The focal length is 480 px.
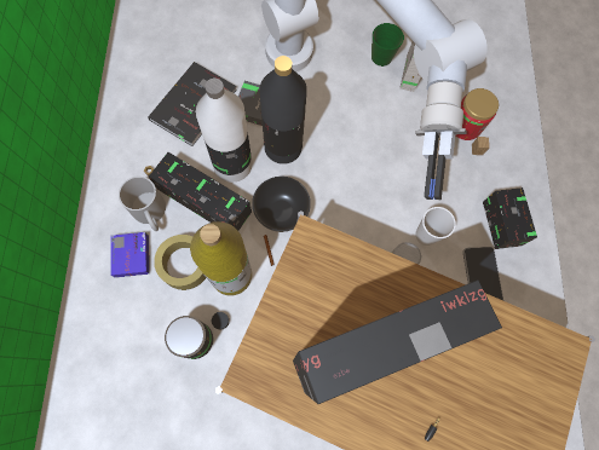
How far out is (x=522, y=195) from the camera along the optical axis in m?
1.019

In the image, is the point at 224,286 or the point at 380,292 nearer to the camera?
the point at 380,292

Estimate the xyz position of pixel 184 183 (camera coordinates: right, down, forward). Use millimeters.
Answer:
(-239, -87, 1003)

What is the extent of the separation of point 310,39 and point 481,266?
660 millimetres

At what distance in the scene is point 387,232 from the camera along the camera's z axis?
3.471 feet

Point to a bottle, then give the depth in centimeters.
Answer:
(283, 111), 88.2 centimeters

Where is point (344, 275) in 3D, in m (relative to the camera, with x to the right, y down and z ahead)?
(0.069, 0.078, 0.750)

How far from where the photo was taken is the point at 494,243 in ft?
3.457

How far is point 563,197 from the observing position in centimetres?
191.3

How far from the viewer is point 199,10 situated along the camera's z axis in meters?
1.218

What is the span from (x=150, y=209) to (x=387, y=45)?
0.692m

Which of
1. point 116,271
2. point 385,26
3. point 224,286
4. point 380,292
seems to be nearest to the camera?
point 380,292

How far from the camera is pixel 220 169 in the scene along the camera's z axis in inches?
40.38

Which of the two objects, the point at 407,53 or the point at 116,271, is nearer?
the point at 116,271

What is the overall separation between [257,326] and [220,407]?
12.25 inches

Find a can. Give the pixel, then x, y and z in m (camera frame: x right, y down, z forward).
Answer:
(188, 338), at (-0.201, 0.204, 0.871)

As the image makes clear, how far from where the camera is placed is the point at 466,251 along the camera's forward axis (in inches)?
41.05

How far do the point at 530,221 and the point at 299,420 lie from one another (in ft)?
2.101

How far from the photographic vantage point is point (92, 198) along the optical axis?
105.9 centimetres
